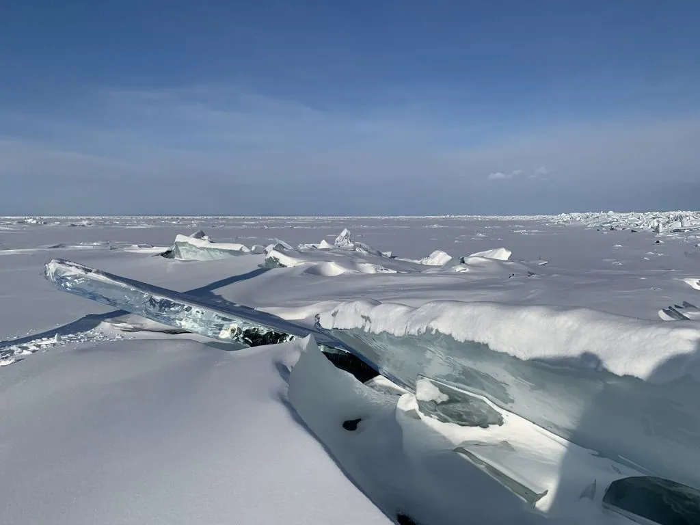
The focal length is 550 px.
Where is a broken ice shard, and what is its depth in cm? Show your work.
Position in the image: (174, 307)
Endpoints: (46, 271), (342, 347)
Apparent span = √((342 − 46)² + (347 − 271)²) = 306 px
True span ≈ 210.0 cm
Distance from the camera = focal length × true span ÷ apparent span = 550 × 210.0 ÷ 306 = 377.5 cm
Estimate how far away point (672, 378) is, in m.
2.11
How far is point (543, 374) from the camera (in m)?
2.42
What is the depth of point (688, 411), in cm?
211.3
